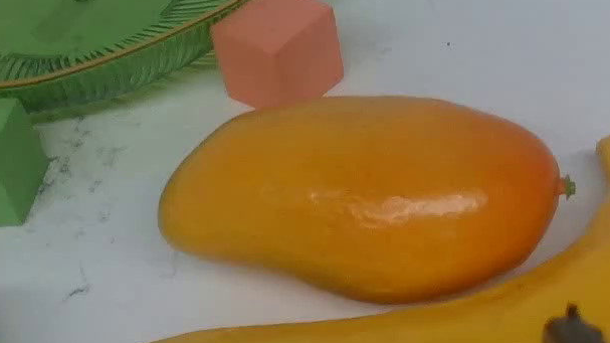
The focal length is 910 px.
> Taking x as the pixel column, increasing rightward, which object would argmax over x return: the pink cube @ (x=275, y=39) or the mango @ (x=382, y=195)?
The mango
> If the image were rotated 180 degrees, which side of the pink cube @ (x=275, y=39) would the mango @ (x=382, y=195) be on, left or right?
Left
